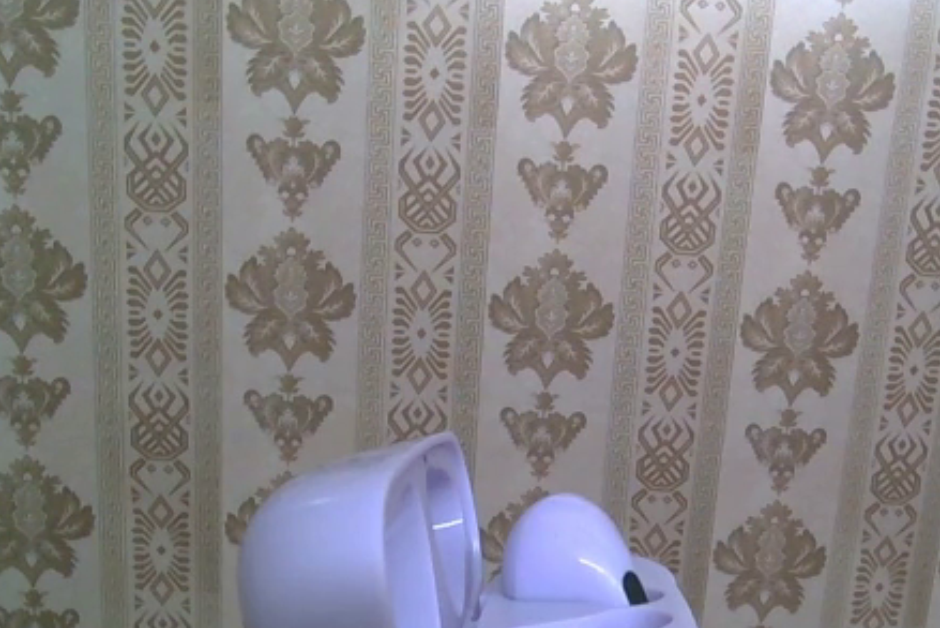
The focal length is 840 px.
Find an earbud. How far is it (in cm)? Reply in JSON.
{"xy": [564, 549], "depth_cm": 8.2}
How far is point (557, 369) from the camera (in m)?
0.47
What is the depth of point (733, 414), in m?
0.48
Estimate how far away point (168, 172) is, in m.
0.43
